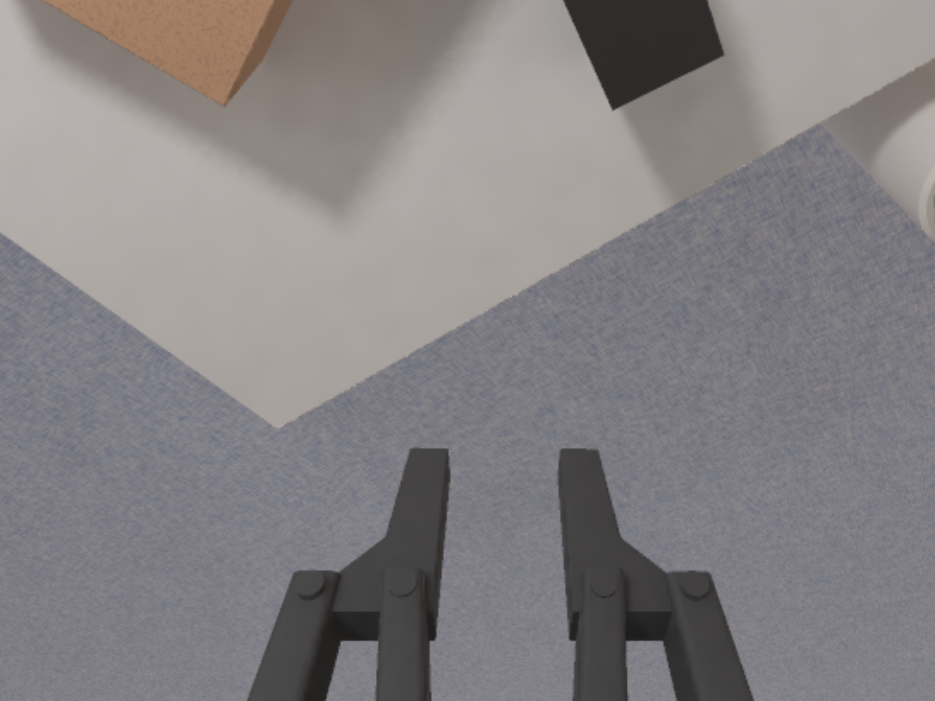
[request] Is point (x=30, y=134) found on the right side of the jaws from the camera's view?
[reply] No.
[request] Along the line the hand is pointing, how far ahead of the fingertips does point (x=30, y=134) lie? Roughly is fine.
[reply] Approx. 26 cm.
